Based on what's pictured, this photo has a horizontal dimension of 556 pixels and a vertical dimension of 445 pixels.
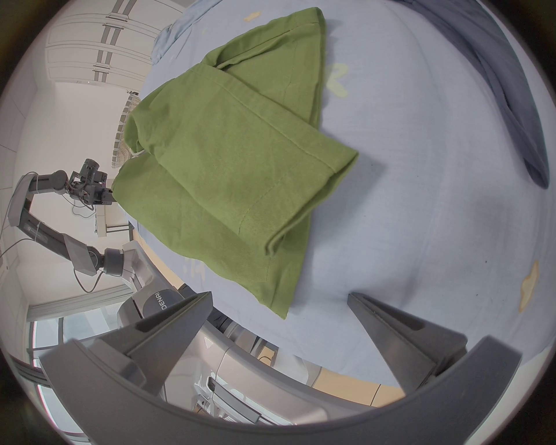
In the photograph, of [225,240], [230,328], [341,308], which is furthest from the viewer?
[230,328]

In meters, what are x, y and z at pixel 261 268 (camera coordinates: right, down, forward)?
(-0.011, 0.033, 0.104)

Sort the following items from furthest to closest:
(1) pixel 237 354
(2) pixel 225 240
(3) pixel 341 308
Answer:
(1) pixel 237 354 → (2) pixel 225 240 → (3) pixel 341 308

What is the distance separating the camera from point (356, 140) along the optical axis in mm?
71

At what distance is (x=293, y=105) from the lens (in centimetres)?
8.2

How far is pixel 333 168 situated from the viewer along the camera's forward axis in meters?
0.063

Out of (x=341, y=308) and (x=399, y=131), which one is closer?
(x=399, y=131)

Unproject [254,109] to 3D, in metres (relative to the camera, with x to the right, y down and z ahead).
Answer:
(-0.017, -0.084, 0.095)

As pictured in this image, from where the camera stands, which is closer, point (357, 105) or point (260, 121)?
point (357, 105)

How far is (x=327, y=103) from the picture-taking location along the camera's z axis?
0.077 metres

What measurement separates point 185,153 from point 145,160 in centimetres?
16.4

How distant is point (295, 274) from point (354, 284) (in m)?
0.036

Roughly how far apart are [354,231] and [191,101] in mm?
230

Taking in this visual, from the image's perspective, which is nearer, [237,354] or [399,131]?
[399,131]

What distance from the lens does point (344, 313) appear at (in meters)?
0.080

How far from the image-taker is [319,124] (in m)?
0.081

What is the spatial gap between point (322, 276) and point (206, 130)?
158 millimetres

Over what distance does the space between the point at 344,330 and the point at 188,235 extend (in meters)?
0.158

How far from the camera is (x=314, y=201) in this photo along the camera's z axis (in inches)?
2.65

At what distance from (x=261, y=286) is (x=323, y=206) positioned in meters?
0.070

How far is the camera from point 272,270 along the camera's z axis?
99mm

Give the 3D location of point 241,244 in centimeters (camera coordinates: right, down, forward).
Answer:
(-2.8, 1.7, 11.4)

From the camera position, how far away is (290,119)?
8.3 cm
